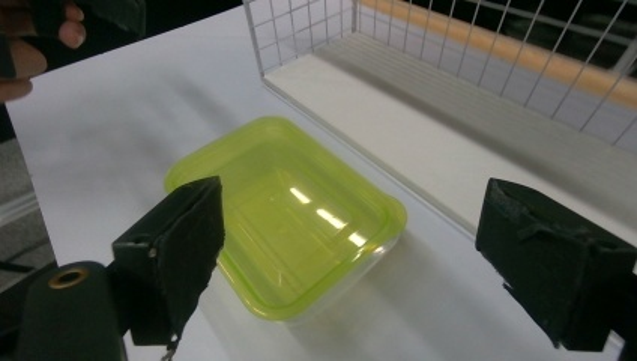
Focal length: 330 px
yellow-green lid pixel: (290, 215)
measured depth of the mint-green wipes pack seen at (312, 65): No mint-green wipes pack visible
point (606, 122) range from camera: 30.1 centimetres
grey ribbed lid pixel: No grey ribbed lid in view
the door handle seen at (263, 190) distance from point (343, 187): Not visible
